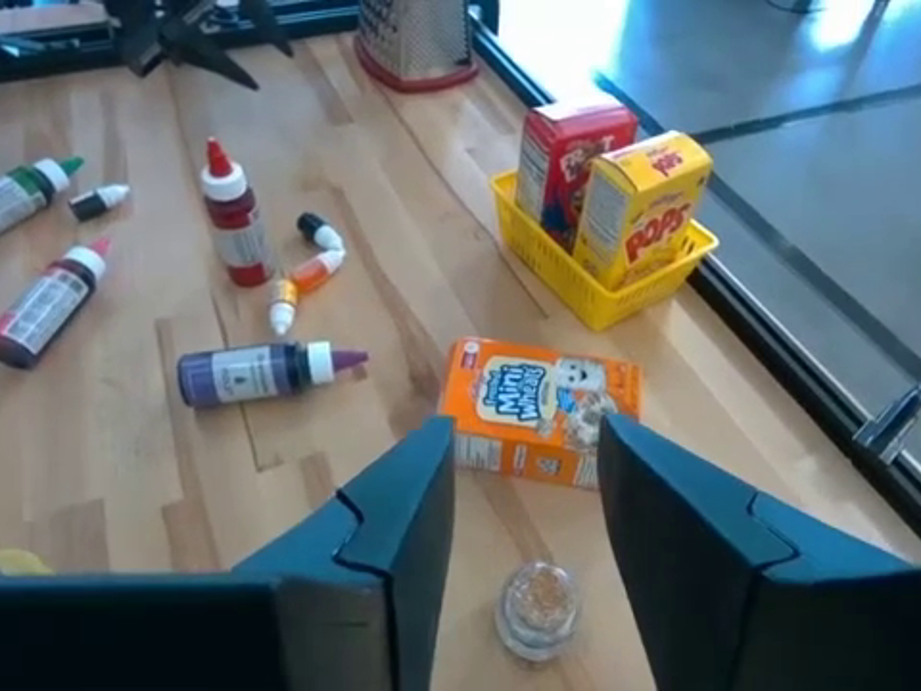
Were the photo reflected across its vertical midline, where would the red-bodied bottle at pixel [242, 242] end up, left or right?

right

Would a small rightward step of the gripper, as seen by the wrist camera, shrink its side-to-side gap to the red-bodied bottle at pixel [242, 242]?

no

